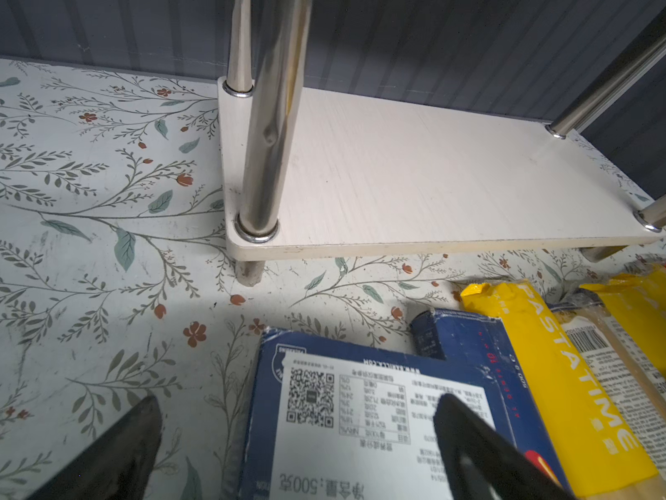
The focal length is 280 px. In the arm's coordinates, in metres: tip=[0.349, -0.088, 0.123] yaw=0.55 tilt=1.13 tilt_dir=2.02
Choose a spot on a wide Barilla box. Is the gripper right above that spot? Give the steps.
Wide Barilla box: pixel (340, 438)
Spot straight below the gripper: (278, 428)
Offset right in the image ≈ 0.028 m
Offset up in the image ≈ -0.003 m
Image right, in the arm's axes = (cos(yaw), sin(yaw)) = (cos(0.55), sin(0.55)) = (0.853, 0.523)
Image up, in the arm's axes = (-sin(yaw), cos(yaw)) = (-0.523, 0.853)
Move = offset right × image right + offset up × image up = 0.028 × (0.853, 0.523) + (-0.003) × (-0.523, 0.853) = (0.025, 0.012) m
Goal = tip + move = (0.349, -0.088) + (0.025, 0.012) = (0.374, -0.076) m
Length of the move = √(0.025² + 0.012²) = 0.028 m
Lined up (within 0.02 m)? 0.028 ≥ 0.02, so no
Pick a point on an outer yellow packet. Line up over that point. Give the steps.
Outer yellow packet: pixel (604, 459)
Spot straight below the gripper: (278, 428)
Offset right in the image ≈ 0.243 m
Offset up in the image ≈ -0.007 m
Image right, in the arm's axes = (cos(yaw), sin(yaw)) = (cos(0.55), sin(0.55)) = (0.853, 0.523)
Image up, in the arm's axes = (-sin(yaw), cos(yaw)) = (-0.523, 0.853)
Move = offset right × image right + offset up × image up = 0.243 × (0.853, 0.523) + (-0.007) × (-0.523, 0.853) = (0.211, 0.121) m
Goal = tip + move = (0.349, -0.088) + (0.211, 0.121) = (0.560, 0.033) m
Length of the move = √(0.211² + 0.121²) = 0.243 m
Lined up before moving (within 0.02 m)? 0.243 ≥ 0.02, so no
